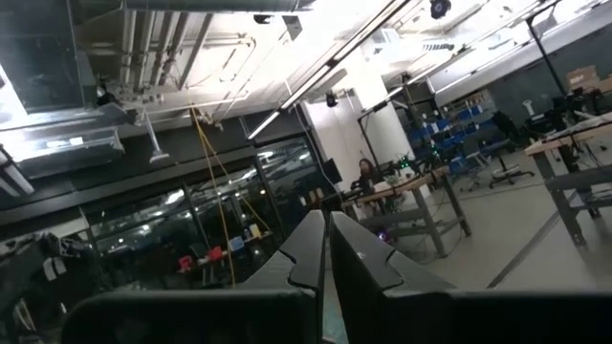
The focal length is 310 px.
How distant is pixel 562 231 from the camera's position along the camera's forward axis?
2.938 m

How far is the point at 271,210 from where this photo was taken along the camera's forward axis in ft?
17.286

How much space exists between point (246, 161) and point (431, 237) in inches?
124.02

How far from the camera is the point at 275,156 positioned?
5471 millimetres

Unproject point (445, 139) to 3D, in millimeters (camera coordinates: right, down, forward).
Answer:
(2431, -561, 5385)

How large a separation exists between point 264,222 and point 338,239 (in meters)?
5.208

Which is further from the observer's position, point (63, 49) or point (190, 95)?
point (190, 95)

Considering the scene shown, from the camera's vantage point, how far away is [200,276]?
175.96 inches

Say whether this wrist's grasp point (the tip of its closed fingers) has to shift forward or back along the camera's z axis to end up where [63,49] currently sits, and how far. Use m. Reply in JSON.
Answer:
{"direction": "forward", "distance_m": 2.272}

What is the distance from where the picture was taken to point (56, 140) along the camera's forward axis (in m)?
3.598

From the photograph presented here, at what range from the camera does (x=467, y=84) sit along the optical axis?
5269mm

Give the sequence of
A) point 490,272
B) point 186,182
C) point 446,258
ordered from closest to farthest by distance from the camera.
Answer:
point 490,272 → point 446,258 → point 186,182

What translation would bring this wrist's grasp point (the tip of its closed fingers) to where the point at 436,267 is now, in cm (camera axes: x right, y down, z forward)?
(133.5, 96.0, 306.1)

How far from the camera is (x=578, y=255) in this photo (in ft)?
8.166

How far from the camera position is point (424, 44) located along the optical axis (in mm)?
5026

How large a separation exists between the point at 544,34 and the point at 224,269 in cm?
588.8

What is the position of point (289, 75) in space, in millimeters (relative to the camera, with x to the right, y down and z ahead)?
(-239, -1460, 4768)

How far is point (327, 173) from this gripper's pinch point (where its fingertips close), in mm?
4816

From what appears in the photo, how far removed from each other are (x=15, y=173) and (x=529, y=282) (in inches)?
203.20

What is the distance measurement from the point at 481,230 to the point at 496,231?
0.633 feet

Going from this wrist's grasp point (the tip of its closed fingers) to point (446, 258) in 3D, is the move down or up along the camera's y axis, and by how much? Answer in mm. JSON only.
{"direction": "down", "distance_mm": 900}

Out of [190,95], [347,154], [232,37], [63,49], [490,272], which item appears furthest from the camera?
[347,154]

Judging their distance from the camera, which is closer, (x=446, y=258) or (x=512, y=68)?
(x=446, y=258)

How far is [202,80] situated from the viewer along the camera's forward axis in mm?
4123

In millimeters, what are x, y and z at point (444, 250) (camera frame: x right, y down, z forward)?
(1535, 876, 3418)

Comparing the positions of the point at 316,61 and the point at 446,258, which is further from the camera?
the point at 316,61

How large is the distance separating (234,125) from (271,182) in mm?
1155
